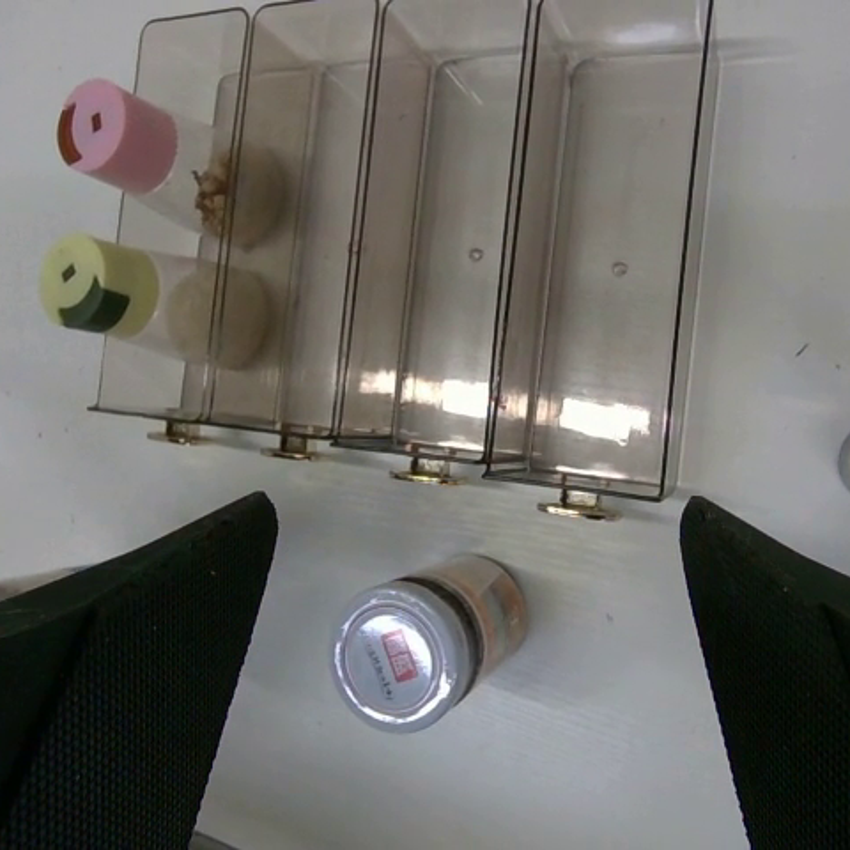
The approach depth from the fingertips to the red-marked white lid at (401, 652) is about three centimetres.
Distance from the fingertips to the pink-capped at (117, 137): thirty centimetres.
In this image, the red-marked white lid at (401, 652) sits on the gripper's left.
